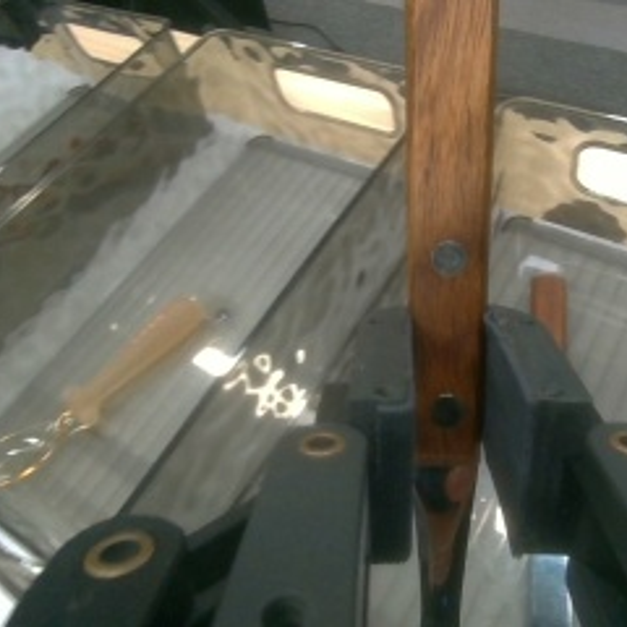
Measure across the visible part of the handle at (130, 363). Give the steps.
Physical size: about 8.0 cm
Edges: (73, 415), (198, 304)
Size in pixels = sqrt((198 - 73)^2 + (415 - 304)^2) = 167 px
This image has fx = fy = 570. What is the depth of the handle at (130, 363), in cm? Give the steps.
Distance from the camera = focal length * physical size / size in pixels = 570 * 8.0 / 167 = 27.3 cm
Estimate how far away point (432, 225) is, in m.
0.08
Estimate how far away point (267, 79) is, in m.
0.34
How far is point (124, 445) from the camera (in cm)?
27.3
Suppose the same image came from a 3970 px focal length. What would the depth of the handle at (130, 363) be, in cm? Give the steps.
Distance from the camera = focal length * physical size / size in pixels = 3970 * 8.0 / 167 = 190.2 cm
